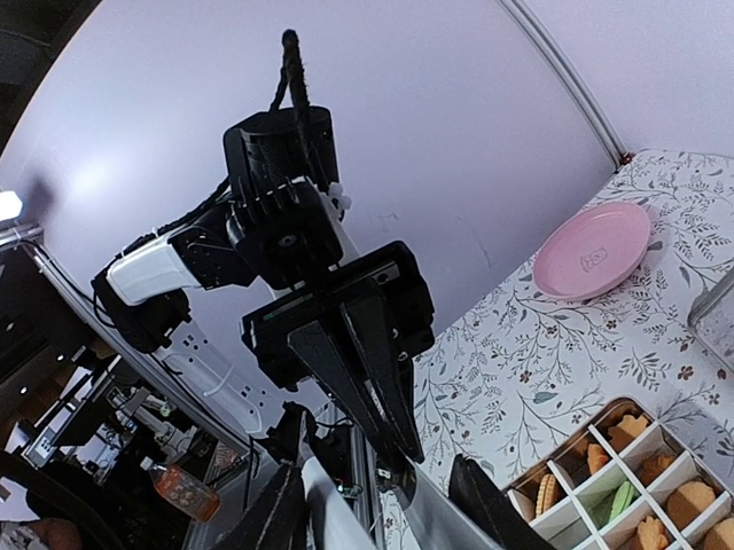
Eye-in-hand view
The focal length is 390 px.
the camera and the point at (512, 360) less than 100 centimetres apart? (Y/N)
Y
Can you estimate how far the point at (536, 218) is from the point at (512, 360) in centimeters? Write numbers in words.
Thirty-three centimetres
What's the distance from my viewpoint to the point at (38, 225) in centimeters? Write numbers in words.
Sixty-three centimetres
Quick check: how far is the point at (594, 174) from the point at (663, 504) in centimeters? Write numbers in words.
Sixty-six centimetres
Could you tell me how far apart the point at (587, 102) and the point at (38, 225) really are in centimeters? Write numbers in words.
One hundred sixteen centimetres
